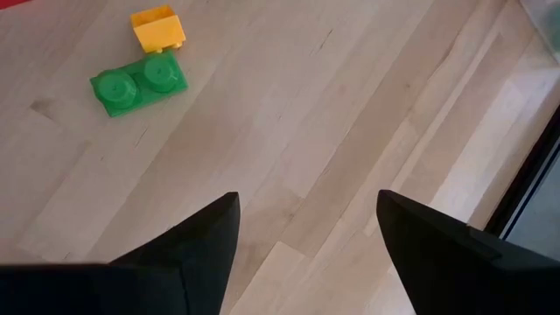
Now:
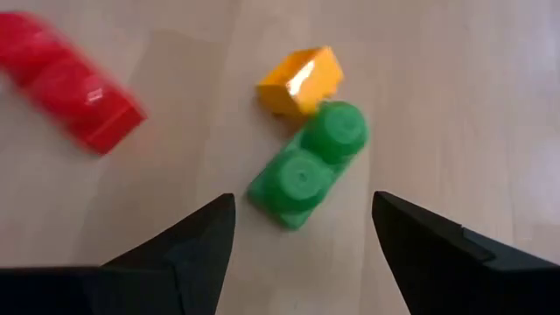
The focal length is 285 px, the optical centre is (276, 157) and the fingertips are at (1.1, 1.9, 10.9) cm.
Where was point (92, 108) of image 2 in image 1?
out of view
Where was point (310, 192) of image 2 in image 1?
[116, 97]
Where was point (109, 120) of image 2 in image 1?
out of view
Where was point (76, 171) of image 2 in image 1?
out of view
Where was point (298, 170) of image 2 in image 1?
[114, 83]
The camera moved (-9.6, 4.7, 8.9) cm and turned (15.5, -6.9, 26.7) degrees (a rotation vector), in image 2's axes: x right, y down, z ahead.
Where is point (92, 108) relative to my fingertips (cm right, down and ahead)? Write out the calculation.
Match in image 1: out of view, so can't triangulate
Depth by eye ~ 12.3 cm
Right of the camera = (x - centre x) * depth / focal length = (92 - 276) * 12.3 / 285 = -7.9 cm
Down from the camera = (y - centre y) * depth / focal length = (108 - 157) * 12.3 / 285 = -2.1 cm
Offset = (right, down, depth) - fingertips = (-7.9, -2.1, 12.3) - (1.1, 1.9, 10.9) = (-9.0, -4.0, 1.4) cm
Between the fingers? no
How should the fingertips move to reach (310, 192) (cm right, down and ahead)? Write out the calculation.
Match in image 1: (116, 97)
Lens distortion: small
With the camera's turn undone = (116, 97) rotated by (-15.5, 6.9, -26.7) degrees = (164, 240)
Shift in x = 164 - 310 = -146 px
Pixels from centre = 164 - 276 = -112 px
Depth = (focal length * move right - pixels from centre * move ahead) / shift = (285 * (-9.6) - (-112) * 8.9) / (-146) = (-2736 - (-996.8)) / (-146) = -1739.2 / (-146) = 11.9 cm
Right of the camera = (x - centre x) * depth / focal length = (310 - 276) * 11.9 / 285 = 1.4 cm
Down from the camera = (y - centre y) * depth / focal length = (192 - 157) * 11.9 / 285 = 1.5 cm
Offset = (right, down, depth) - fingertips = (1.4, 1.5, 11.9) - (1.1, 1.9, 10.9) = (0.3, -0.4, 1.0) cm
Between the fingers? maybe
